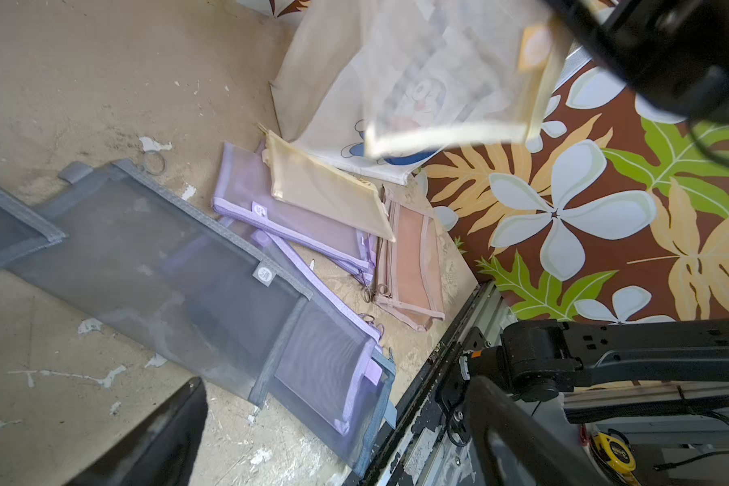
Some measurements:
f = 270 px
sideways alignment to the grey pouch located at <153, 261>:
left 16.5 centimetres
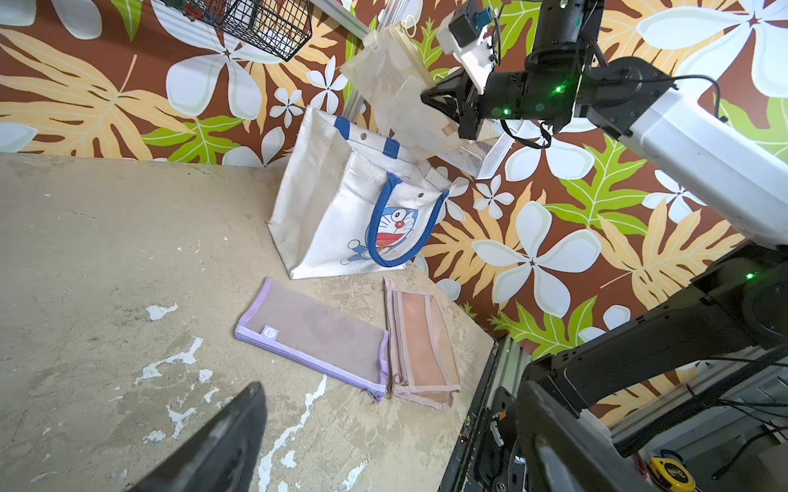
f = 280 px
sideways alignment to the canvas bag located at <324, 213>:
left 10.7 centimetres
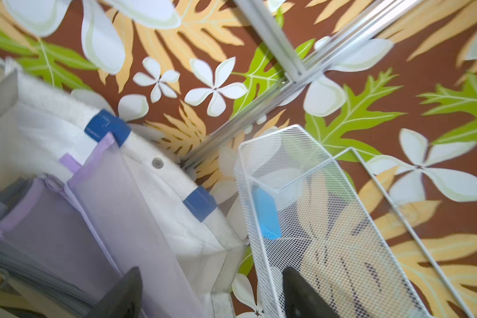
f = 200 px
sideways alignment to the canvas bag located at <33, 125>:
left 17.7 centimetres
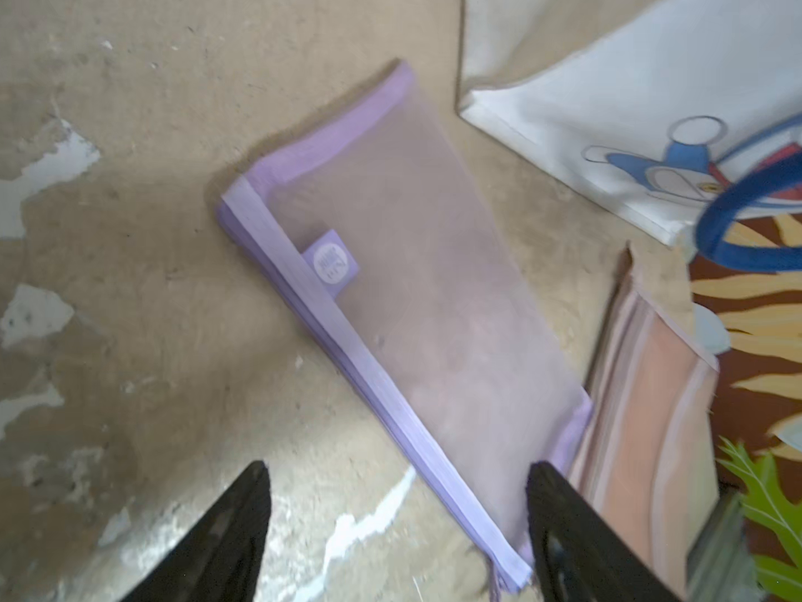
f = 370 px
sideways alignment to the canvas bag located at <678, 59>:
right 12.1 centimetres
